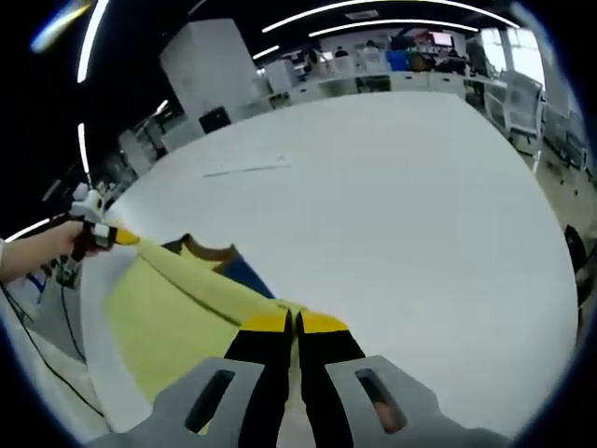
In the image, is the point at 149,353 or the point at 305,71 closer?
the point at 149,353

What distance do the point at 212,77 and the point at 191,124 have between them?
113.2cm

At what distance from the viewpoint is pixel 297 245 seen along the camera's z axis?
7.97 inches

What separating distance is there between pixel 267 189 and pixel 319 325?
0.819 ft

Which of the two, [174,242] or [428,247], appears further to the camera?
[174,242]

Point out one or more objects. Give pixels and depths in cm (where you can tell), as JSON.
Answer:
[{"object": "brown collar", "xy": [203, 250], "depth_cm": 24.6}, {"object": "yellow garment", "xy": [159, 318], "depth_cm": 17.8}, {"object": "office chair", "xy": [530, 107]}, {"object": "cable", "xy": [46, 365]}]

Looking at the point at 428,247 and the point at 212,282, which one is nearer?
the point at 428,247

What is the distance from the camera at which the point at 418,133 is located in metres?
0.293

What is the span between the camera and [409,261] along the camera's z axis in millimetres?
145

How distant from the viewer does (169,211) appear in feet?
1.373

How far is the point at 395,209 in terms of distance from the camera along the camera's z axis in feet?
0.625

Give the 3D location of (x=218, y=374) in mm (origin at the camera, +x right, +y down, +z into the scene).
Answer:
(-30, 58, 56)

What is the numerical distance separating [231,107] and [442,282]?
3.210m

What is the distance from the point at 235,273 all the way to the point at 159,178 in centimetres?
96.4

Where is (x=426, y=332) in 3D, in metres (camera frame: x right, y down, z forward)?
(0.091, 0.075, 0.100)

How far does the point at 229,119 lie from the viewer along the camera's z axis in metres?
2.547

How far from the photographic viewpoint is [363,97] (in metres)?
0.607

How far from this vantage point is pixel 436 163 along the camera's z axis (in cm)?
21.8
